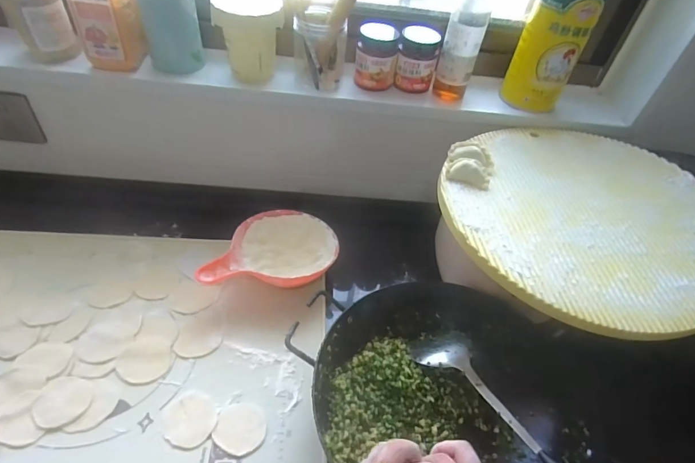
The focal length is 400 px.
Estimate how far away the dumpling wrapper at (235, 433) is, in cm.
51.4
